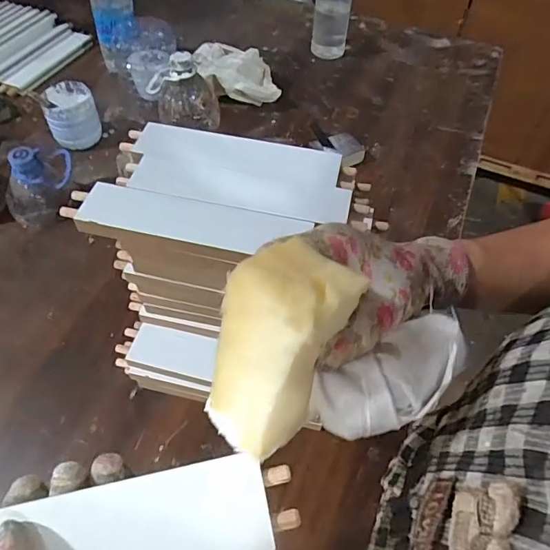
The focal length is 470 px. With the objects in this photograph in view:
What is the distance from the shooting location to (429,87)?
81.9 centimetres

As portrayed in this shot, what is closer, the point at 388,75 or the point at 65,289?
the point at 65,289

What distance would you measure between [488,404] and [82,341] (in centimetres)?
42.5

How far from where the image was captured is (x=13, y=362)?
1.644ft

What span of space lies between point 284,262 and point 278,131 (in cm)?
56.0

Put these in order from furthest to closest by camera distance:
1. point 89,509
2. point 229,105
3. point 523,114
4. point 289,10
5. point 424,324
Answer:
point 523,114 > point 289,10 > point 229,105 > point 424,324 > point 89,509

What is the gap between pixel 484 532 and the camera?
20.1 centimetres

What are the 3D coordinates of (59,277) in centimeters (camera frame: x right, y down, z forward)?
(-26.5, 0.3, 57.8)

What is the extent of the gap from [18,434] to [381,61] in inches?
31.89

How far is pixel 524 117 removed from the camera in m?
1.479

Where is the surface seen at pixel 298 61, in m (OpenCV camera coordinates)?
(0.044, -0.397, 0.873)

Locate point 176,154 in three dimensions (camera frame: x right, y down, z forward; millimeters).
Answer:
(-91, -111, 430)

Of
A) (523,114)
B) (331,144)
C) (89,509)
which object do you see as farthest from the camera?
(523,114)

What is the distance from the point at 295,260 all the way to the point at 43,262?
0.475 m

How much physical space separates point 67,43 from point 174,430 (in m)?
0.764

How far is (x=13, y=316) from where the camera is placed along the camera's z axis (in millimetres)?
539

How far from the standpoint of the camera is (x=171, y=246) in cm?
38.1

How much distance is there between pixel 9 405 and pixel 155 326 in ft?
0.534

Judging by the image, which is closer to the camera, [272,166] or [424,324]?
[424,324]

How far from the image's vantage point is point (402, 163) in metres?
0.709

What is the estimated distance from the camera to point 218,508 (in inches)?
8.81

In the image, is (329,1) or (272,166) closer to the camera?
(272,166)

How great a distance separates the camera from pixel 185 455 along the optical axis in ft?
1.483
